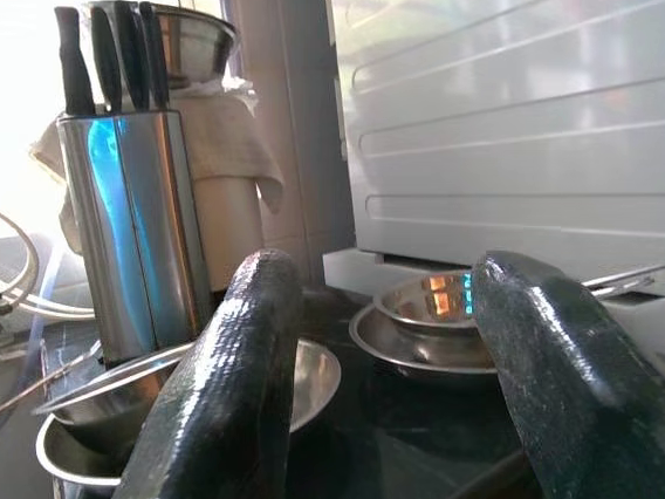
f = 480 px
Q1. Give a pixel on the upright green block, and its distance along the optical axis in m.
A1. I can't find the upright green block in this picture.

